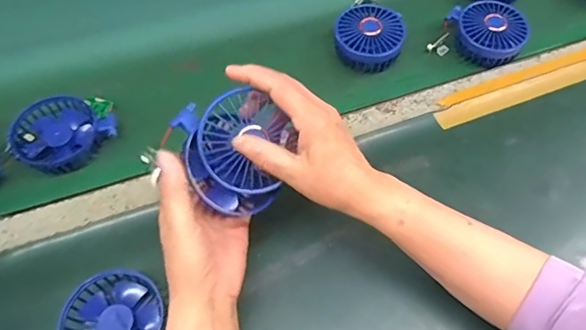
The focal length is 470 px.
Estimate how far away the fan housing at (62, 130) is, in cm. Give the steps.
Edge pixels: (8, 134), (117, 134)
Physical size ≈ 12.3 cm
Size in the image = 117 − 8 = 109 px
Depth = focal length × physical size / size in the image = 470 × 12.3 / 109 = 53.0 cm
